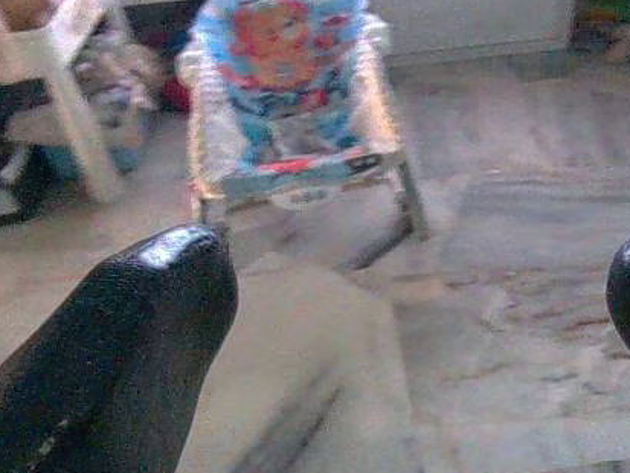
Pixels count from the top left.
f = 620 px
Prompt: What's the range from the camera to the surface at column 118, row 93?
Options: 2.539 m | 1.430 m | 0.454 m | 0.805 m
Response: 1.430 m

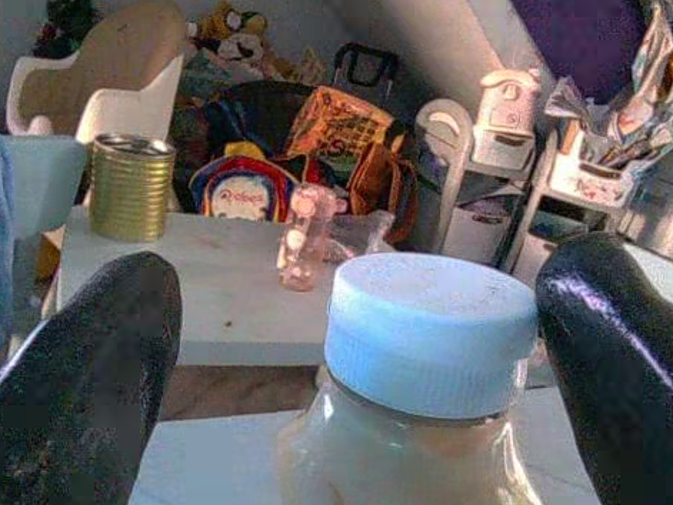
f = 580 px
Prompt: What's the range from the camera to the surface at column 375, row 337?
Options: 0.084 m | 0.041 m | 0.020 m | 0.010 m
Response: 0.084 m

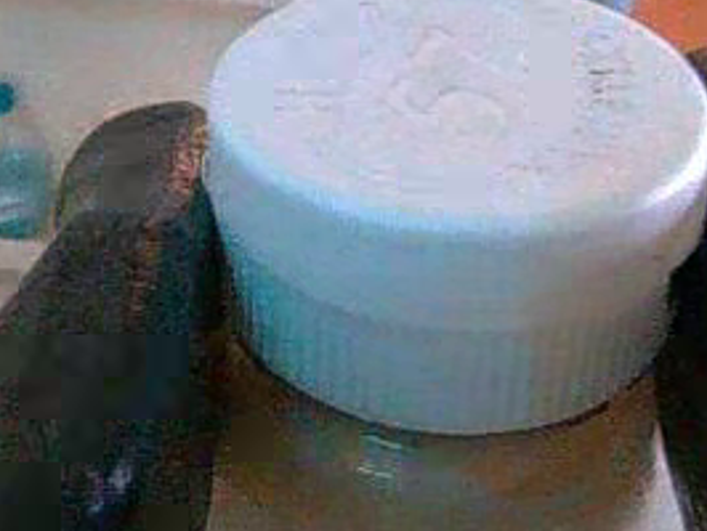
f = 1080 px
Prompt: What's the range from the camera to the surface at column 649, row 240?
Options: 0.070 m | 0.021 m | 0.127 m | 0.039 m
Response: 0.070 m

